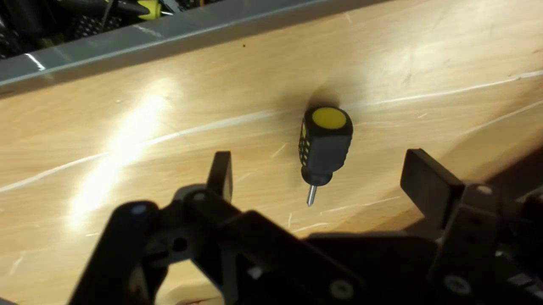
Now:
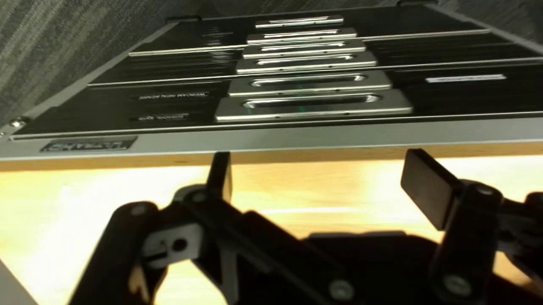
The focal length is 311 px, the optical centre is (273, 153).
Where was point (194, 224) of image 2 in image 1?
on the gripper
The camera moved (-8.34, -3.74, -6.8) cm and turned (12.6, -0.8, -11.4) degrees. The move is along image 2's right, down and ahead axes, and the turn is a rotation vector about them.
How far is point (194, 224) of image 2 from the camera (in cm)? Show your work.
Match in image 1: it moves with the camera, so can't triangulate
Estimated depth ≈ 10.2 cm
